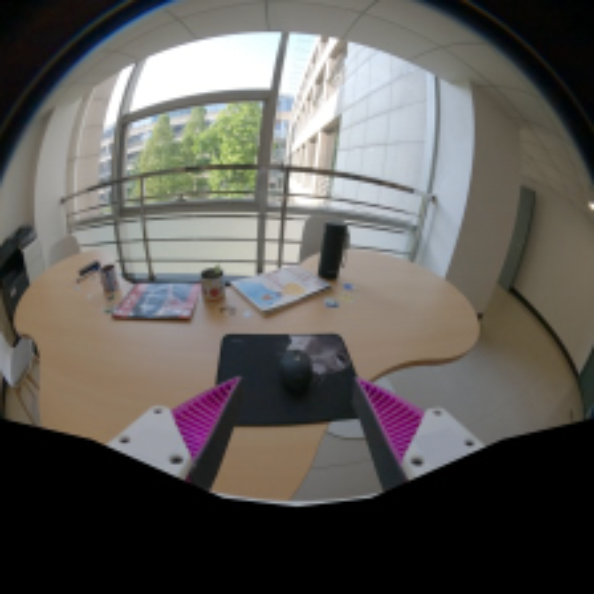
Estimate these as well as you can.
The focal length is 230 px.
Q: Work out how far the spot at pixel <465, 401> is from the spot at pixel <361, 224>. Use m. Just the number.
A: 1.75
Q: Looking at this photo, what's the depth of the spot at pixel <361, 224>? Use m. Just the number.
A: 2.00
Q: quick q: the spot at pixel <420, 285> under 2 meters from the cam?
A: Yes
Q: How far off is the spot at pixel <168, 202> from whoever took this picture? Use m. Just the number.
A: 1.71
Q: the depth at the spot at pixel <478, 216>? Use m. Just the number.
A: 1.43
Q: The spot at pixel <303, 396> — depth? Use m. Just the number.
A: 0.42
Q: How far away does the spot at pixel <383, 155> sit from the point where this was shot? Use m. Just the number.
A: 2.56
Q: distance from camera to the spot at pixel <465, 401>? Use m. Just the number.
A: 1.19
